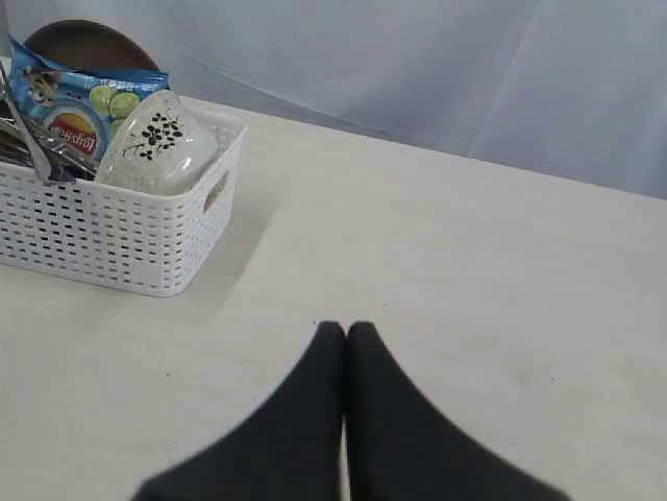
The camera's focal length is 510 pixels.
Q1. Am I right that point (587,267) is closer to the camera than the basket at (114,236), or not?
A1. no

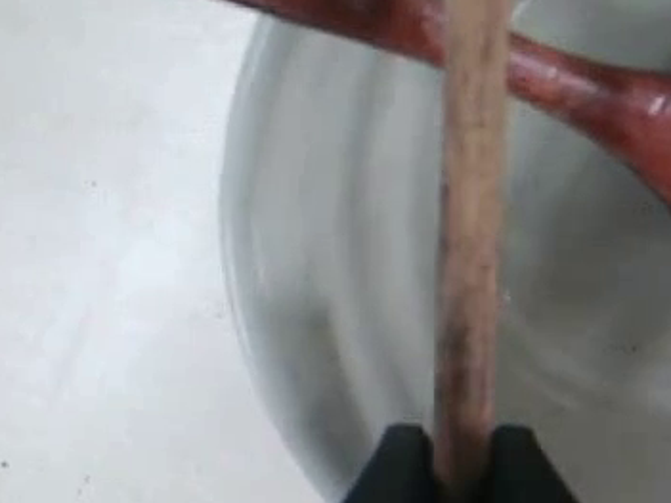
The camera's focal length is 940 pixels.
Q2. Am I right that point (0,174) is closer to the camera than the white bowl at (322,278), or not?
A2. no

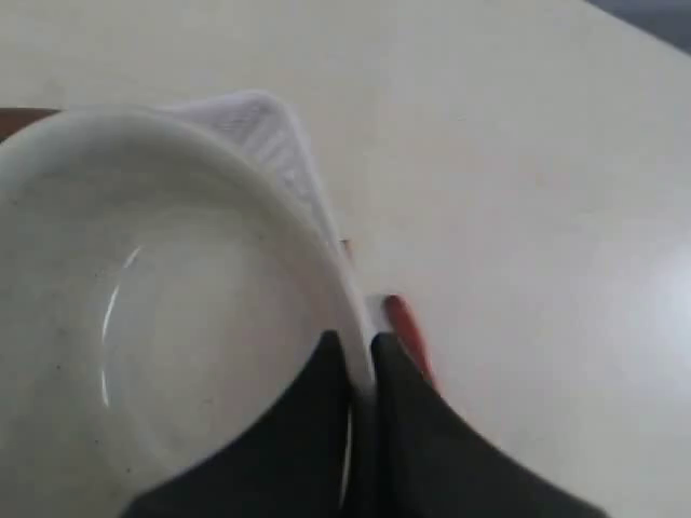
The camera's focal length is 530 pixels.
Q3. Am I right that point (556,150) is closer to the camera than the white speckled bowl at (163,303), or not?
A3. no

